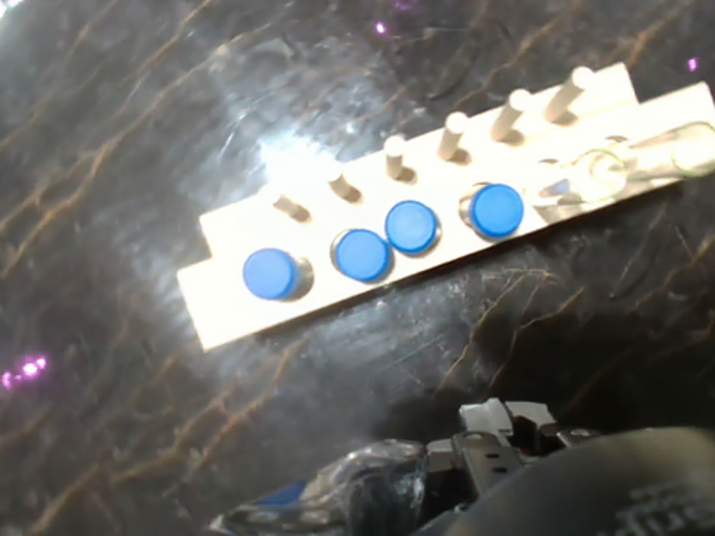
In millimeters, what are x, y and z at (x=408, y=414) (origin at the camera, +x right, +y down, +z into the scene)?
(28, 80, 367)

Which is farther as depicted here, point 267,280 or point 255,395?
point 255,395

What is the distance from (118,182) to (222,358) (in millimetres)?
110

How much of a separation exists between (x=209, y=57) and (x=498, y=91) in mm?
157

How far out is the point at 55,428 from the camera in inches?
14.73

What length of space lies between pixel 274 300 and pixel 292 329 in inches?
4.38

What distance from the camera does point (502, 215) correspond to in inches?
9.96

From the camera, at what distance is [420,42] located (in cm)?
36.6

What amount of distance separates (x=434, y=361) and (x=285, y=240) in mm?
104

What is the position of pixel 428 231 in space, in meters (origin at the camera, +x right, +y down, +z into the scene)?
(0.027, -0.014, 0.254)

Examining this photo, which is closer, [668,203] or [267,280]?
[267,280]

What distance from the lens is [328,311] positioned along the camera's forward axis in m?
0.368

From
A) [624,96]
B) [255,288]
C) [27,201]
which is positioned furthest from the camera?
[27,201]

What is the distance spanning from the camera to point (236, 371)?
37.0 cm

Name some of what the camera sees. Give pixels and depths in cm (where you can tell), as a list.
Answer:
- dark marbled desk [78, 164]: 37.3 cm
- pale wooden rack [230, 304]: 28.6 cm
- clear uncapped tube [601, 168]

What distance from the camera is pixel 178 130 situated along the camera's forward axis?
37.1 cm

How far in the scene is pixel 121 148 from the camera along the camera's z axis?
372 millimetres

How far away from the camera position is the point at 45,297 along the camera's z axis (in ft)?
1.226
